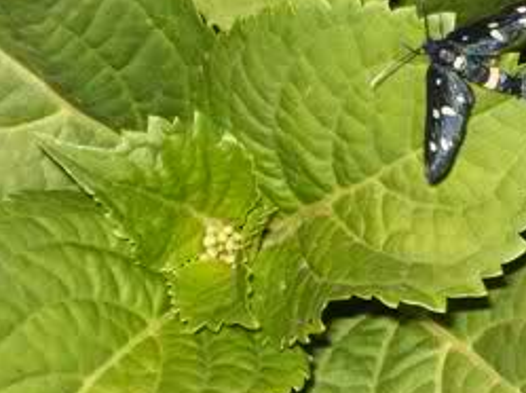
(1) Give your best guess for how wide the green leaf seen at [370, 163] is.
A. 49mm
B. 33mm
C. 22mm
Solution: A.
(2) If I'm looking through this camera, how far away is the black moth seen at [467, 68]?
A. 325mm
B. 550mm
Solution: A.
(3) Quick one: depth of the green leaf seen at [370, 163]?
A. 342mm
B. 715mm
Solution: A.
